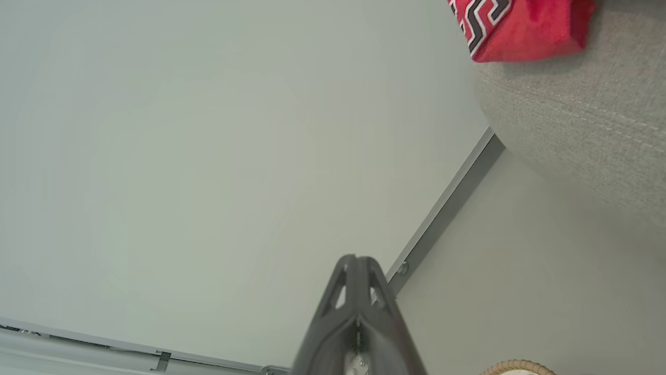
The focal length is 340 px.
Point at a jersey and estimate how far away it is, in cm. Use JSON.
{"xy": [511, 23], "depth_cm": 20.2}
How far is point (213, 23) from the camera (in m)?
0.486
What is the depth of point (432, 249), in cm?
81.3
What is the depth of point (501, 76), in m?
0.277
